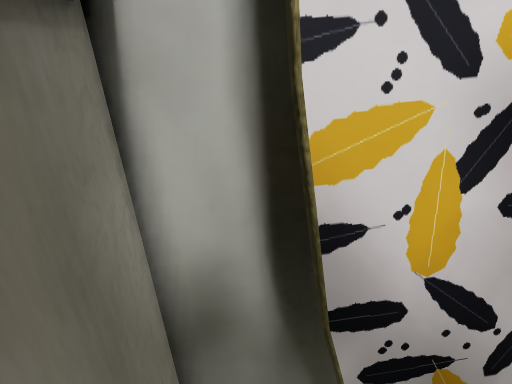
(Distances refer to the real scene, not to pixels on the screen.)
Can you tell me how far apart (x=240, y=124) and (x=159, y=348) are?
0.317 meters

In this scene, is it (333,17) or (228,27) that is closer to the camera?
(333,17)

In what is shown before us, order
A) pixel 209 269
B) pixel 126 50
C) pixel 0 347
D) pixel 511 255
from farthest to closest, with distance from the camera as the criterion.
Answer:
pixel 209 269, pixel 126 50, pixel 511 255, pixel 0 347

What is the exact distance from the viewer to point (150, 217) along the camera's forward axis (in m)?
0.431

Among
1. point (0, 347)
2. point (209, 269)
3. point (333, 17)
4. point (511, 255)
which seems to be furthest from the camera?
point (209, 269)

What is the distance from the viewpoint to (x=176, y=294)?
0.487m

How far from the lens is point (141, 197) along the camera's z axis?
41.8 centimetres

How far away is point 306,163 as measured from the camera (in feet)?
0.830

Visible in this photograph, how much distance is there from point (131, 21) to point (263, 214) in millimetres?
270

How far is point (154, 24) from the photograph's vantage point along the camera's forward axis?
1.124 ft

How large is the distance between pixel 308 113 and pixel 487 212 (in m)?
0.179

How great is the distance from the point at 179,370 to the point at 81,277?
37.8 cm

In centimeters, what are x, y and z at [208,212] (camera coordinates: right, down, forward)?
(-6.3, 2.7, 43.8)

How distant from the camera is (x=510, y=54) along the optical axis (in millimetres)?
239

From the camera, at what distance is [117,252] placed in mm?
334

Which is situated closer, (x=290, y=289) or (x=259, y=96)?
(x=259, y=96)

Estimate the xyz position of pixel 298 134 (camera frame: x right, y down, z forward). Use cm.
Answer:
(3.2, -4.4, 25.4)

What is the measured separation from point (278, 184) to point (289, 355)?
320mm

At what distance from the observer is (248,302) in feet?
1.670

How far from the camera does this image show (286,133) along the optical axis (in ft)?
1.334

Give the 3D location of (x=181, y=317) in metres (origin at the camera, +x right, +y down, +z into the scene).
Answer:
(-0.113, 0.191, 0.506)

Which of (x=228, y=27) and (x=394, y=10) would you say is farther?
(x=228, y=27)

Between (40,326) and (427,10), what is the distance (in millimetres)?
316
